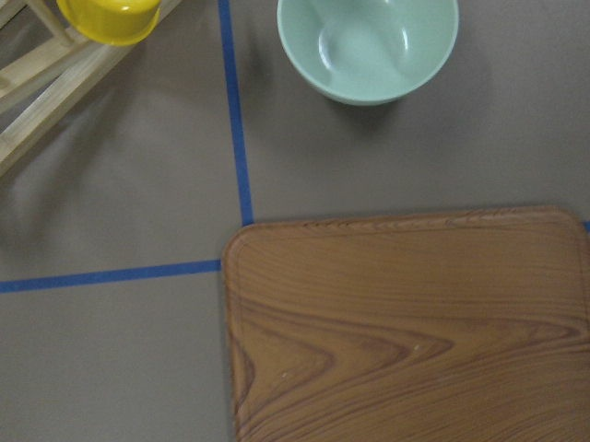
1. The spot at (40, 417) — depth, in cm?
~35.1 cm.
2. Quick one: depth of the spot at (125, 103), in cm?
~37.6 cm.
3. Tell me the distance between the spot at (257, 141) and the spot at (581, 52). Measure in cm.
~29.0 cm.
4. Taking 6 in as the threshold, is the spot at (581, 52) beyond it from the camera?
Yes.
